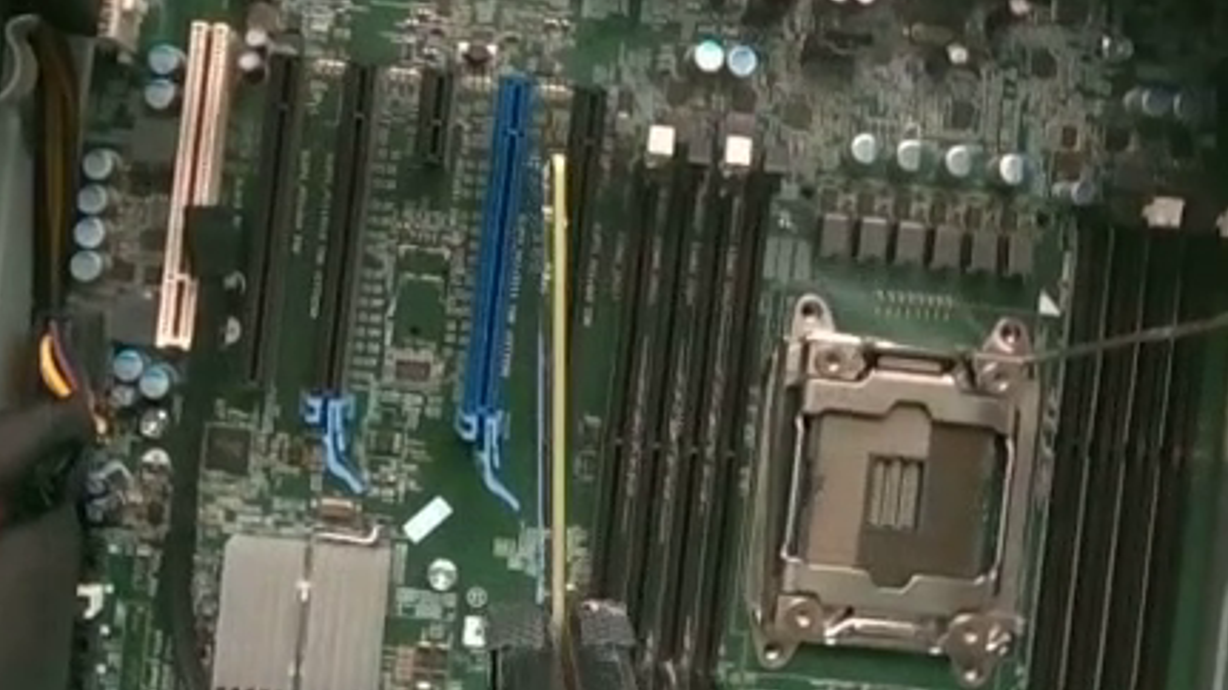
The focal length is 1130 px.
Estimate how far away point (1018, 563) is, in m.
0.31
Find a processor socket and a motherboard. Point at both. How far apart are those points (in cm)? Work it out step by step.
Processor socket: at (896, 449), depth ~ 30.7 cm
Motherboard: at (710, 286), depth ~ 30.7 cm
Gap across the image ~ 6.8 cm
Depth gap = 30.7 - 30.7 = 0.0 cm
Distance = sqrt(gap across the image**2 + depth gap**2) = sqrt(6.8**2 + 0.0**2) = 6.8 cm
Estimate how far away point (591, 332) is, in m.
0.31
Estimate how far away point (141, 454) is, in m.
0.31
